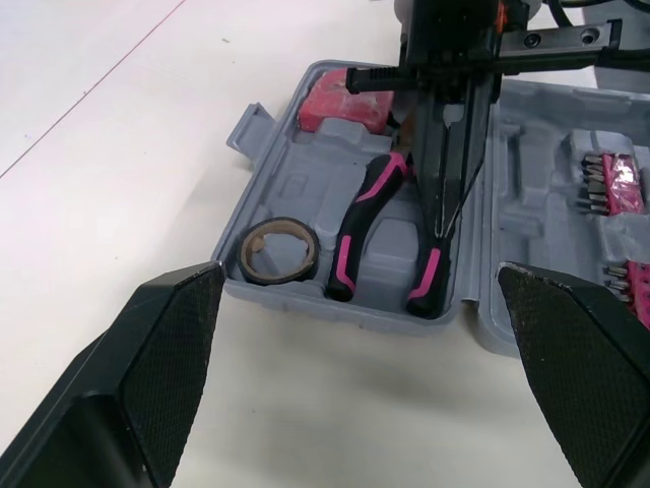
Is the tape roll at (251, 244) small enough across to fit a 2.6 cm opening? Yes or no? no
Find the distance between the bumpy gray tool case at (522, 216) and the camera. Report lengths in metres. 0.218 m
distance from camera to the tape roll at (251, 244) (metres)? 0.215 m
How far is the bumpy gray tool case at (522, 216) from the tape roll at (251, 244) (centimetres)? 14.9 cm
